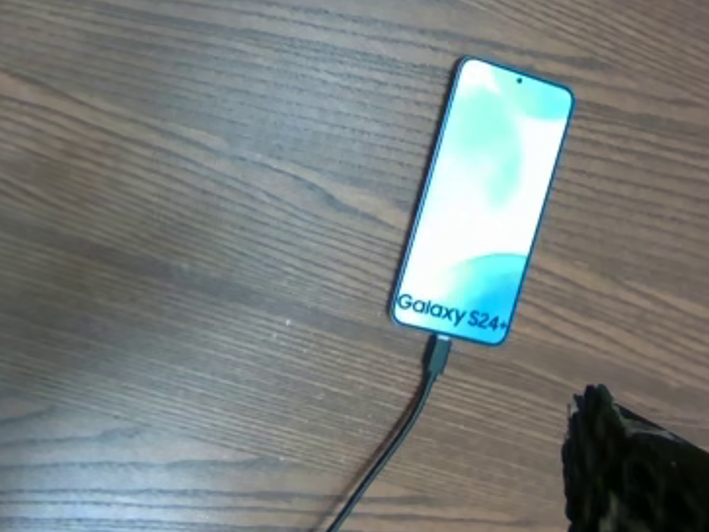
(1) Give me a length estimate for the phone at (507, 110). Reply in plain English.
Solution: In real life, the phone at (507, 110) is about 0.157 m long.
